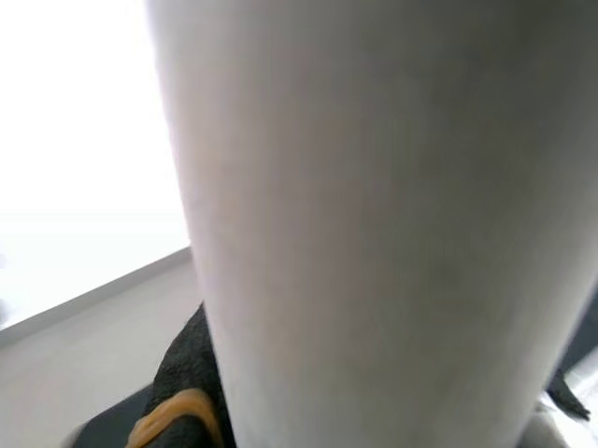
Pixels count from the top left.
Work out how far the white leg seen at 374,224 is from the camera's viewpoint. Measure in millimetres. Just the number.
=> 46
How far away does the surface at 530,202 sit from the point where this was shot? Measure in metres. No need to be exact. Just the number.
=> 0.04
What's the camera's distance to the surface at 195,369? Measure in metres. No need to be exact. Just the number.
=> 0.07
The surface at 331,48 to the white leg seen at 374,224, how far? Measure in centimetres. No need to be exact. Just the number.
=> 2
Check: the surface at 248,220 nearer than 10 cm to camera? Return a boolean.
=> True
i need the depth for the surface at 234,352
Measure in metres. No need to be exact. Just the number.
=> 0.06
